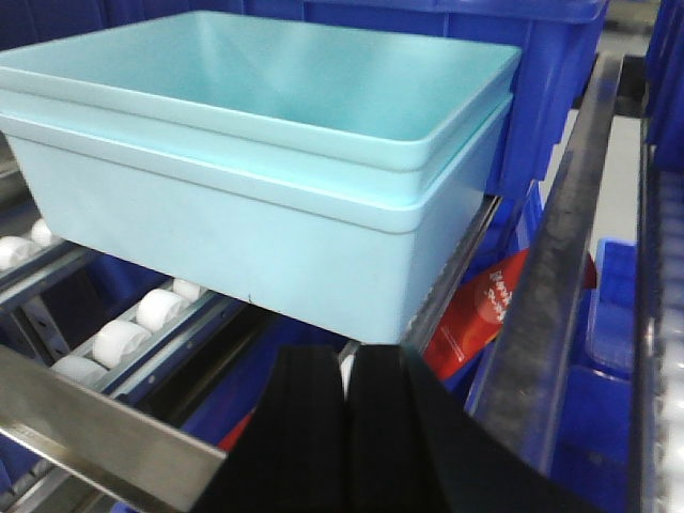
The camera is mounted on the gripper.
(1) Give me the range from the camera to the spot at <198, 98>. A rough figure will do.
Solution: 0.50 m, roughly.
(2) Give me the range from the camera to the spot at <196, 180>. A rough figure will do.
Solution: 0.30 m, roughly.
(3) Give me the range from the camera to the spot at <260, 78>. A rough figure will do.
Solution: 0.49 m, roughly.
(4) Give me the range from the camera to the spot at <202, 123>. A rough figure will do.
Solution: 0.27 m, roughly.
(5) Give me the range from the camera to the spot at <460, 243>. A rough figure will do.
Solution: 0.42 m, roughly.
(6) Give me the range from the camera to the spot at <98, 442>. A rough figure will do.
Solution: 0.26 m, roughly.
